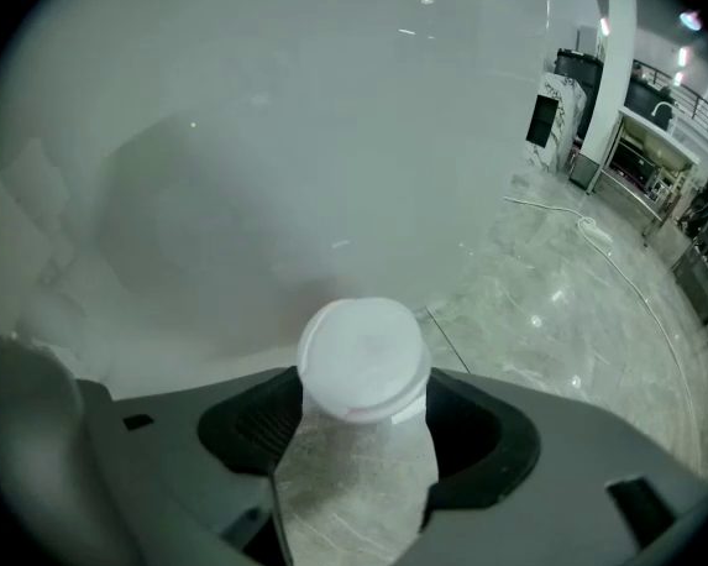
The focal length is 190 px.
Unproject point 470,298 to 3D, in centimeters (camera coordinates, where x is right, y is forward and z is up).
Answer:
(22.1, 32.1, -3.1)

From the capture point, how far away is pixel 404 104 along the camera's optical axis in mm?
81

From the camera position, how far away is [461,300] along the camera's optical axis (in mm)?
319

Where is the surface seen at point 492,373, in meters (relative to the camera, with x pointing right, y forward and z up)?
(0.216, 0.237, -0.145)

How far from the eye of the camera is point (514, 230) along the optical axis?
442 mm

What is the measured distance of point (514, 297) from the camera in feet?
1.02

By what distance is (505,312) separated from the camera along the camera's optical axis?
296 mm

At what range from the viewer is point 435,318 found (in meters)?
0.30

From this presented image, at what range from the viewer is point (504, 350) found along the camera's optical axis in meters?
0.26

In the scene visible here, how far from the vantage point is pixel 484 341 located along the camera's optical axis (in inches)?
10.61

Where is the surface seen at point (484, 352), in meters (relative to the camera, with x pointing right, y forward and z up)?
(0.213, 0.258, -0.116)

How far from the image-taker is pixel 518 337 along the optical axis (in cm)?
26.3
